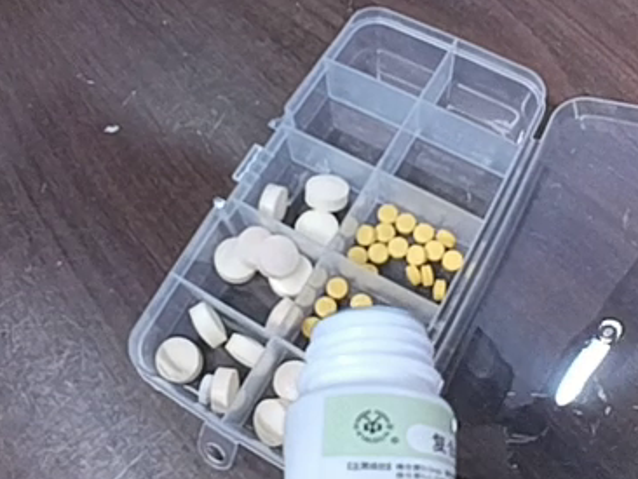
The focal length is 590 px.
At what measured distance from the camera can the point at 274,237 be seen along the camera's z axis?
156 mm

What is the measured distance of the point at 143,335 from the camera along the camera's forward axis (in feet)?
0.49

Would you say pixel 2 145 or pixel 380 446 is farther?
pixel 2 145

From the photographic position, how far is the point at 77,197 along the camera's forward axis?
0.590 ft

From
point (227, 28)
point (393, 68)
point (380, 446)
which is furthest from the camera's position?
point (227, 28)

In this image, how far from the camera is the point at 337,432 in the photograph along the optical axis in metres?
0.08

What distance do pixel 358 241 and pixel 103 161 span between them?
0.287 ft

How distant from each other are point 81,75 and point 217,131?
6.1cm

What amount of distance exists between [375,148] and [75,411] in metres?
0.12

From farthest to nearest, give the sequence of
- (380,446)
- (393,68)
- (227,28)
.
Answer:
(227,28) > (393,68) > (380,446)

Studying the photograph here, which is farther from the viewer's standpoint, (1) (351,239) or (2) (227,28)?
(2) (227,28)

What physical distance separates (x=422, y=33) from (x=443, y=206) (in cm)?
5.8

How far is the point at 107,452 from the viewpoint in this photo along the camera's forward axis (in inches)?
5.95

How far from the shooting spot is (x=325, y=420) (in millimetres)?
86

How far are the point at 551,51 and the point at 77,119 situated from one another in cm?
16.5

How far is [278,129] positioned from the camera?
16.1 cm

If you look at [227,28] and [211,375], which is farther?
[227,28]

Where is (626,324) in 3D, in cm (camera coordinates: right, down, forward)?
(8.6, 2.5, 15.0)

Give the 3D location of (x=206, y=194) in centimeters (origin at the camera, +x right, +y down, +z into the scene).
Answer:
(-3.4, -1.3, 17.6)

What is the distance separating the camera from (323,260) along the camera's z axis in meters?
0.15

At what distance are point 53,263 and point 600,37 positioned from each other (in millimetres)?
200

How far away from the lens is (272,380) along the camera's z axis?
141 mm

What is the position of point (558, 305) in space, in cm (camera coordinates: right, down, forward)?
(6.6, 1.9, 15.3)
